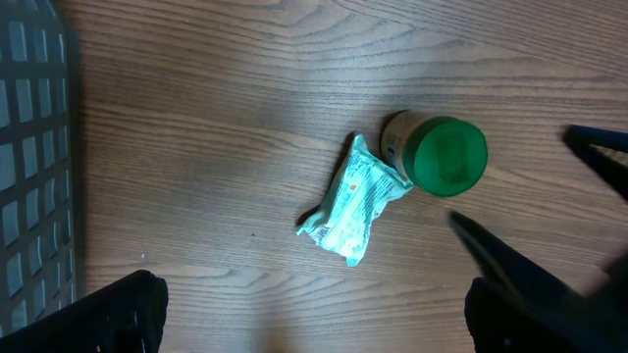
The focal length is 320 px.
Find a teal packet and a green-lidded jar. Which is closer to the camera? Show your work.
Teal packet: at (369, 184), depth: about 31.2 cm
Green-lidded jar: at (435, 150), depth: about 25.5 cm
Compare the depths: 25.5 < 31.2
Closer to the camera: green-lidded jar
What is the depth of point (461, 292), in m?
0.41
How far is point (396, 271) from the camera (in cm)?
38.6
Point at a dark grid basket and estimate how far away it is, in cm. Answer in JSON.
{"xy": [42, 282], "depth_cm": 23.6}
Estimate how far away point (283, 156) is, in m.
0.33
